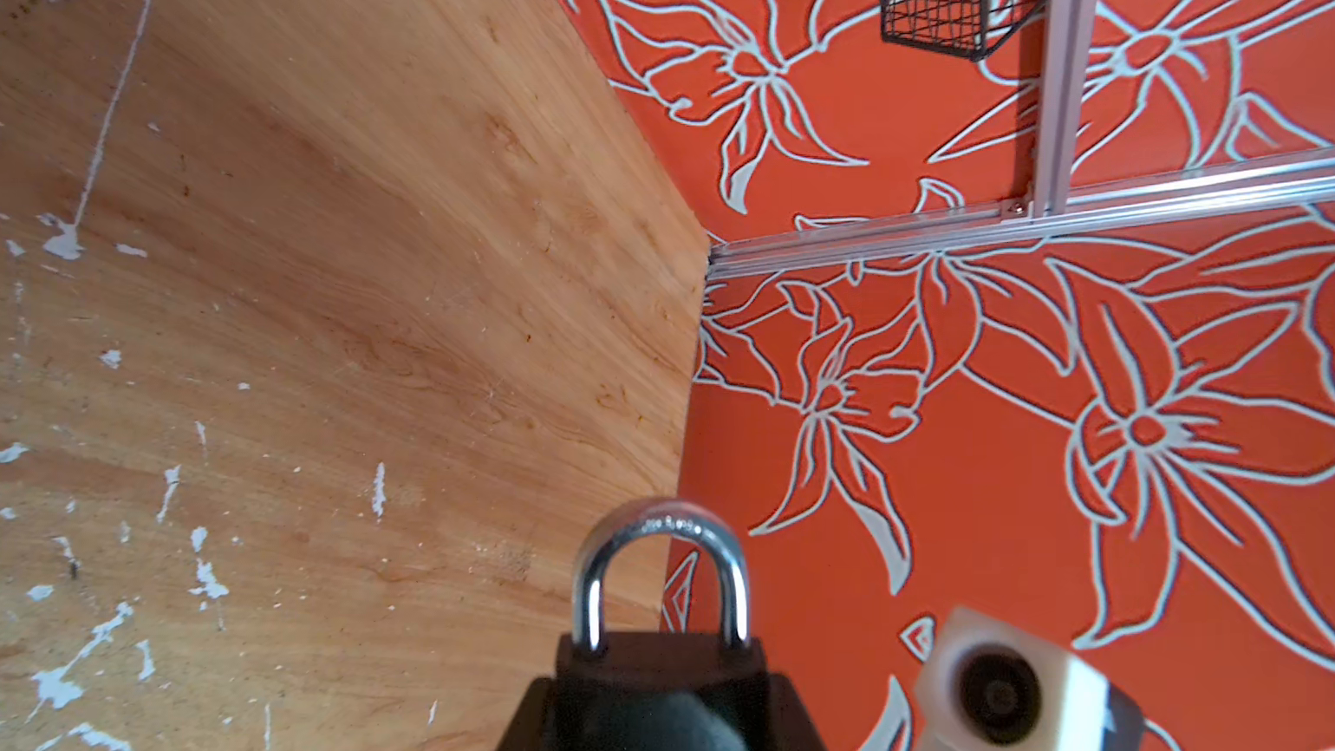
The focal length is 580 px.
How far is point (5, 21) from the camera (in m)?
0.22
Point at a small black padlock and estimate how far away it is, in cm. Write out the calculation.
Pixel: (660, 709)
Edges: (556, 678), (768, 683)
Size in pixels = √((768 − 556)² + (683 − 678)²) = 212 px
Physical size ≈ 3.1 cm
Depth = focal length × physical size / size in pixels = 580 × 3.1 / 212 = 8.5 cm
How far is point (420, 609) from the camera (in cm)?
36.6
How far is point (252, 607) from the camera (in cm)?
28.2
